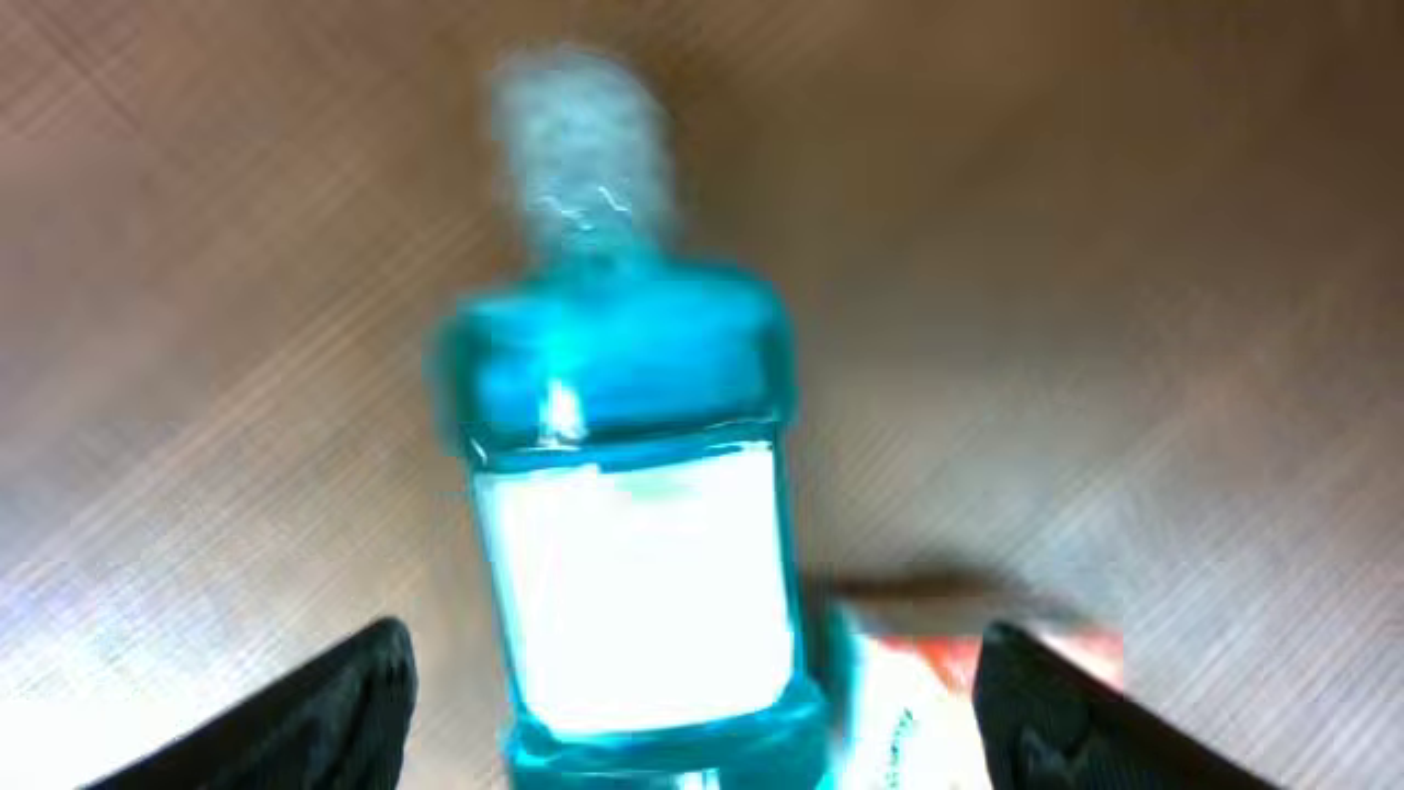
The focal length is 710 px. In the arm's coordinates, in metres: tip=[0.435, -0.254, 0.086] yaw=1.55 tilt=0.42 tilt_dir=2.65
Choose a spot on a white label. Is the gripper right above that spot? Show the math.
White label: at (639, 580)
Spot straight below the gripper: (644, 547)
Error right in the image ≈ -0.001 m
Error up in the image ≈ -0.007 m
Image right, in the arm's axes = (cos(yaw), sin(yaw)) = (cos(1.55), sin(1.55)) = (0.021, 1.000)
Image up, in the arm's axes = (-sin(yaw), cos(yaw)) = (-1.000, 0.021)
Move = error right × image right + error up × image up = -0.001 × (0.021, 1.000) + (-0.007) × (-1.000, 0.021) = (0.007, -0.001) m
New position = tip + move = (0.435, -0.254) + (0.007, -0.001) = (0.442, -0.255) m
Distance to move = √(0.007² + (-0.001)²) = 0.007 m
Lined up (within 0.02 m)? 0.007 < 0.02, so yes
